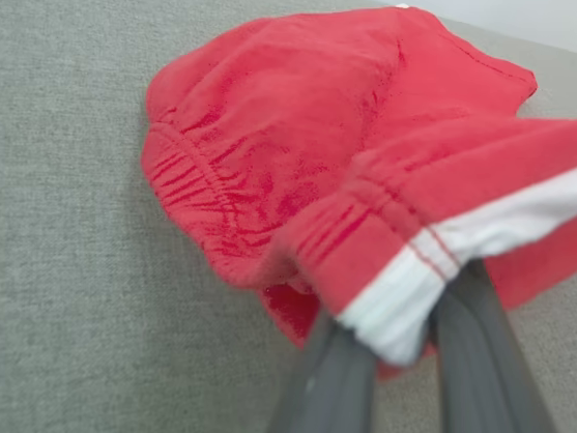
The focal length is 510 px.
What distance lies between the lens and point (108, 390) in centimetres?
15.3

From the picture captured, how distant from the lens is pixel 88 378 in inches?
6.01

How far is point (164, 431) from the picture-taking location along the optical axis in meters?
0.15

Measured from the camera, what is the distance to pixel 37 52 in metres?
0.22

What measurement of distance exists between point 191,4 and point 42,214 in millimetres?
170

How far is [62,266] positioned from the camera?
168 millimetres

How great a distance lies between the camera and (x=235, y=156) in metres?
0.17

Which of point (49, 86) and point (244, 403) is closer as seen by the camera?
point (244, 403)

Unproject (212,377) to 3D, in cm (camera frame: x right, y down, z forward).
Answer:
(-2.1, 4.6, 16.2)

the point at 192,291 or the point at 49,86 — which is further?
the point at 49,86

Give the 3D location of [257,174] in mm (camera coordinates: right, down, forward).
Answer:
(-9, -14, 168)

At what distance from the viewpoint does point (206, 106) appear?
0.18m

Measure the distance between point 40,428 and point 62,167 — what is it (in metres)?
0.08

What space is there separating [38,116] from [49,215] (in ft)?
0.15

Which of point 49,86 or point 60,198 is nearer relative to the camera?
point 60,198

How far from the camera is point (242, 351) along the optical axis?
170 millimetres

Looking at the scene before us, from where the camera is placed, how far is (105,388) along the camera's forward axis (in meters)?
0.15

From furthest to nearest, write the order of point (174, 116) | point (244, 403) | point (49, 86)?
1. point (49, 86)
2. point (174, 116)
3. point (244, 403)

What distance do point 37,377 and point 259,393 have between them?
0.189ft

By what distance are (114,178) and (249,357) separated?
78 mm

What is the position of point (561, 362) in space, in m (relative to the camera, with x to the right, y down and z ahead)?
(0.117, 0.065, 0.211)

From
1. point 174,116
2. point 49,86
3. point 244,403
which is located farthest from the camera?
point 49,86

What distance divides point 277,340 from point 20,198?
91 millimetres
